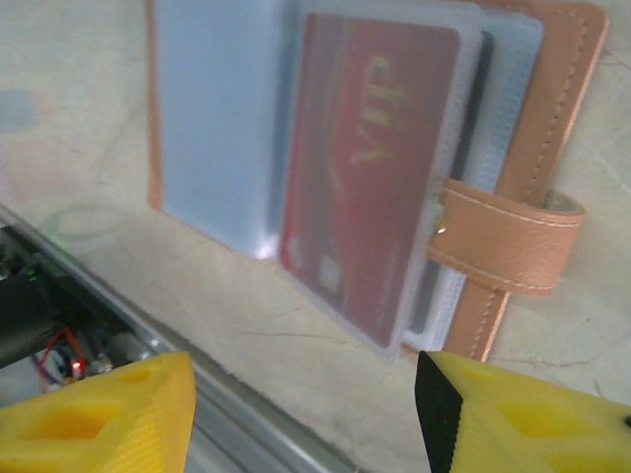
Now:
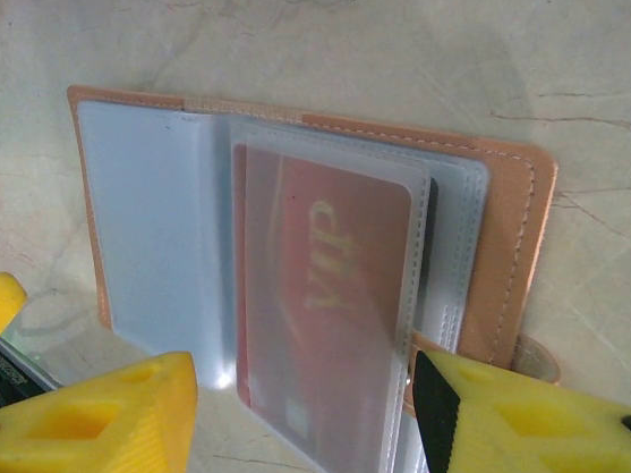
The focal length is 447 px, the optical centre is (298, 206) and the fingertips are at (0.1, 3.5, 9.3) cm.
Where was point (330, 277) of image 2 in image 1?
[377, 130]
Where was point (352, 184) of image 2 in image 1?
[410, 36]
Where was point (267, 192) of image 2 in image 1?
[330, 53]
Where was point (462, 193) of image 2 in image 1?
[515, 47]
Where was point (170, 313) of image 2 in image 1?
[221, 186]
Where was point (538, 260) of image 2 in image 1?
[578, 114]
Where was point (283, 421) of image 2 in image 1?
[317, 279]
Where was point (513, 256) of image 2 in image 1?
[555, 110]
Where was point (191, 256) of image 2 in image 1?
[249, 126]
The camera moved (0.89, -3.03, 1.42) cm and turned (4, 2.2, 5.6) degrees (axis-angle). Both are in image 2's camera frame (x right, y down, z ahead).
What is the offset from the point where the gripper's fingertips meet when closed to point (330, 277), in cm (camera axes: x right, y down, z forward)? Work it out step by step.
Match in image 1: (377, 130)
Lens distortion: small
Corrected for the turn = (377, 130) rotated by (-4, -2.2, -5.6) degrees = (353, 156)
Shift in y = 156 − 277 = -121 px
Pixels from centre = 156 − 206 = -50 px
Depth = (focal length × move down − pixels from centre × move ahead) ÷ shift = (447 × (-3.03) − (-50) × 1.42) ÷ (-121) = (-1354.41 − (-71)) ÷ (-121) = -1283.41 ÷ (-121) = 10.6 cm
Right of the camera = (x − centre x) × depth ÷ focal length = (330 − 298) × 10.6 ÷ 447 = 0.8 cm
Down from the camera = (y − centre y) × depth ÷ focal length = (277 − 206) × 10.6 ÷ 447 = 1.7 cm
From the fingertips = (right, down, depth) − fingertips = (0.8, 1.7, 10.6) − (0.1, 3.5, 9.3) = (0.7, -1.8, 1.3) cm
Is that point where the fingertips would close? no
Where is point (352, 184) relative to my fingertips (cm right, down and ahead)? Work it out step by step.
Match in image 1: (410, 36)
Lens distortion: small
Corrected for the turn = (410, 36) rotated by (-4, -2.2, -5.6) degrees = (374, 63)
Shift in y = 63 − 184 = -121 px
Pixels from centre = 63 − 206 = -143 px
Depth = (focal length × move down − pixels from centre × move ahead) ÷ shift = (447 × (-3.03) − (-143) × 1.42) ÷ (-121) = (-1354.41 − (-203.06)) ÷ (-121) = -1151.35 ÷ (-121) = 9.5 cm
Right of the camera = (x − centre x) × depth ÷ focal length = (352 − 298) × 9.5 ÷ 447 = 1.1 cm
Down from the camera = (y − centre y) × depth ÷ focal length = (184 − 206) × 9.5 ÷ 447 = -0.5 cm
From the fingertips = (right, down, depth) − fingertips = (1.1, -0.5, 9.5) − (0.1, 3.5, 9.3) = (1.0, -4.0, 0.2) cm
Is that point where the fingertips would close? no
